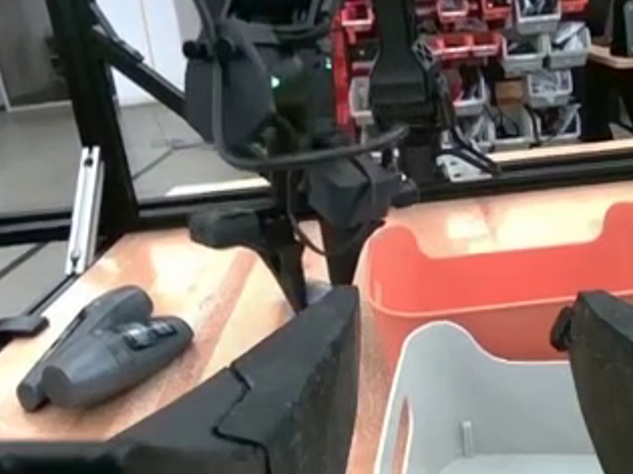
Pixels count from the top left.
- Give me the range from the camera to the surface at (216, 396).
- About 2.7 in
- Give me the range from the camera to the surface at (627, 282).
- About 20.1 in
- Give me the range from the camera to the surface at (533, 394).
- About 14.5 in
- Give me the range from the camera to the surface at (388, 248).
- About 19.6 in
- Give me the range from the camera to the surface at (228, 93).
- About 16.6 in
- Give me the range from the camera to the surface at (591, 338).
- About 3.5 in
